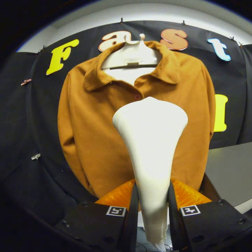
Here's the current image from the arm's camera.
<question>Would you say the garment steamer @ [151, 153] is behind the surface at [192, 121], depth-wise, from the camera's view?
1: No 2: Yes</question>
<answer>1</answer>
<question>Would you say the surface at [141, 164] is behind the surface at [99, 144], depth-wise, from the camera's view?
1: No 2: Yes</question>
<answer>1</answer>
<question>Would you say the brown shirt @ [91, 132] is behind the surface at [194, 54], depth-wise, from the camera's view?
1: No 2: Yes</question>
<answer>1</answer>
<question>Would you say the surface at [130, 59] is behind the surface at [105, 186], depth-wise, from the camera's view?
1: Yes 2: No</question>
<answer>2</answer>
<question>The surface at [142, 181] is how far from the camera?
1: 106 millimeters 2: 188 millimeters</question>
<answer>1</answer>
